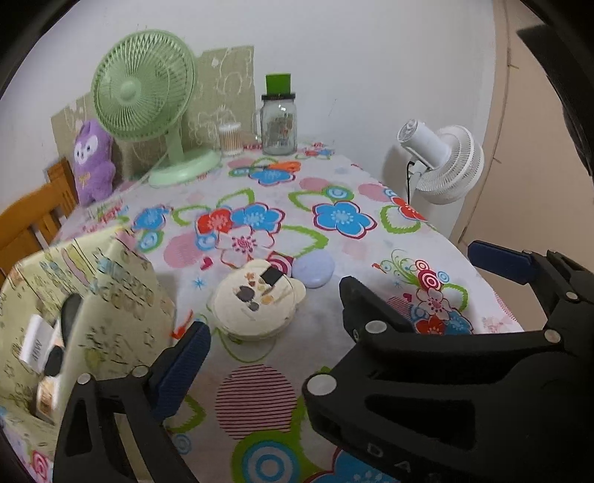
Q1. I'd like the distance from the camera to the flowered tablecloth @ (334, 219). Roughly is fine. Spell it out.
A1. eleven inches

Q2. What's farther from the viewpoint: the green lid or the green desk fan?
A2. the green lid

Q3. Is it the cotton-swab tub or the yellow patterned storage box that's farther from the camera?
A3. the cotton-swab tub

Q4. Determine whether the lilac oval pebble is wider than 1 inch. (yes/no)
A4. yes

